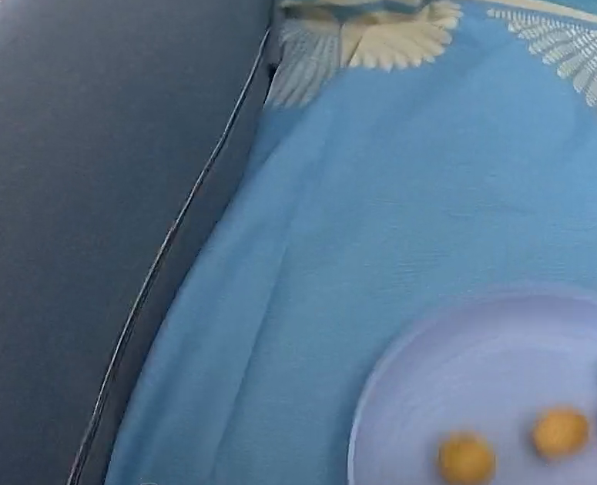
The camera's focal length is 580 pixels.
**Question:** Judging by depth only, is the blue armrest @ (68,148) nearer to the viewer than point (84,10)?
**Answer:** yes

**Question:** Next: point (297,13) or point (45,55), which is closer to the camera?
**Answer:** point (45,55)

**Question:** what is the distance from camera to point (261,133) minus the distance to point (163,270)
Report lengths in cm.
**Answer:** 11.8

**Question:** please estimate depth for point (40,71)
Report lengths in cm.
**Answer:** 27.6

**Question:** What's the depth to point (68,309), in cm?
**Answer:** 24.7

